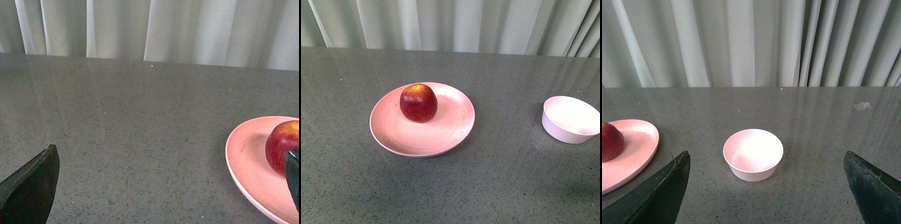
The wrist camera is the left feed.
required lateral move for the apple at (296, 141):
right
the apple at (296, 141) forward distance from tips along the gripper's pointing direction (cm):
21.1
